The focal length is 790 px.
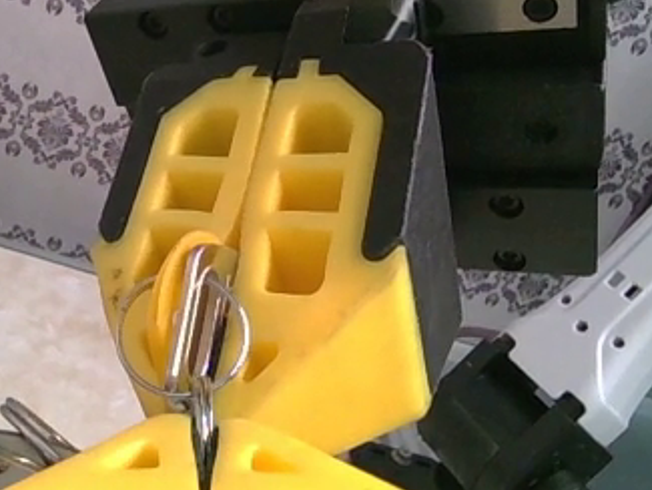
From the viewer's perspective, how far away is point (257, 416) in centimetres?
10.9

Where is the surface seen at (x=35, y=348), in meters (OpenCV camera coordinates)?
(-0.195, 0.070, 0.516)

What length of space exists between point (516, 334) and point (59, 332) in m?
0.302

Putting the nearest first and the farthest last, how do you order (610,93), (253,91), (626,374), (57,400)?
(253,91) → (626,374) → (57,400) → (610,93)

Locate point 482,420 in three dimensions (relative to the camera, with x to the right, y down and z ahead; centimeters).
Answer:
(7.9, 9.0, 43.6)

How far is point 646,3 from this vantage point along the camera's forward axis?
68.0cm

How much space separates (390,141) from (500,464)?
33.5 centimetres

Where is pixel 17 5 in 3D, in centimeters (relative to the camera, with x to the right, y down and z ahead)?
(-24.9, -19.4, 59.8)

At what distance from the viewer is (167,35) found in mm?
157

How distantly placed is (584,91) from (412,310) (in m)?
0.062

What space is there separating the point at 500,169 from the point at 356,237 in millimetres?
60

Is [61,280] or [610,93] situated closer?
[61,280]

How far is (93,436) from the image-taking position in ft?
1.558

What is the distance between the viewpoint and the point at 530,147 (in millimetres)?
160

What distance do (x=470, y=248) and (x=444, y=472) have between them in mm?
309

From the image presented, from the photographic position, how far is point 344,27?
13.4cm

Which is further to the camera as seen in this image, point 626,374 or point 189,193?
point 626,374

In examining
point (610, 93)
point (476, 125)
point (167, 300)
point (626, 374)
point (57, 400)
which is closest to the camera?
point (167, 300)

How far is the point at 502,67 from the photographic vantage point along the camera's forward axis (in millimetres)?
157

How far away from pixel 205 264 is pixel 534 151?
7.7 cm

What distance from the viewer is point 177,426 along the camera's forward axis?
8.8 cm

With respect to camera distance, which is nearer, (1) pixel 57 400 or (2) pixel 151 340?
(2) pixel 151 340

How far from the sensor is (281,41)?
14.3 cm
